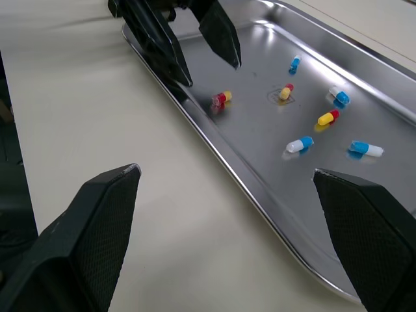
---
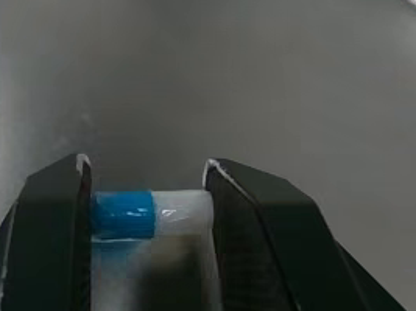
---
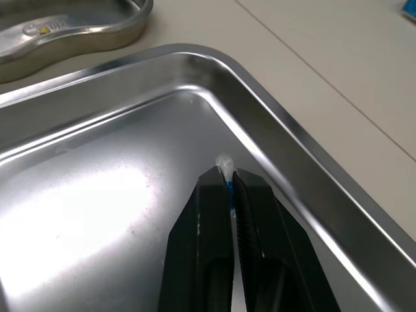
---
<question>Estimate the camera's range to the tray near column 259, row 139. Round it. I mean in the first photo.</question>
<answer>7 in</answer>
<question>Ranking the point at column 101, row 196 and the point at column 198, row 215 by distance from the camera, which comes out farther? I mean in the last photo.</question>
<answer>The point at column 101, row 196</answer>
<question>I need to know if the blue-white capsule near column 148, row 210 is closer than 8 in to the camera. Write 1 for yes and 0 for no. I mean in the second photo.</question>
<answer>1</answer>
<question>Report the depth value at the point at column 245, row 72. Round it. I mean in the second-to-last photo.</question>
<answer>5 in</answer>
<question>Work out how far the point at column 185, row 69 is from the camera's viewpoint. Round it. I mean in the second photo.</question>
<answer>5 in</answer>
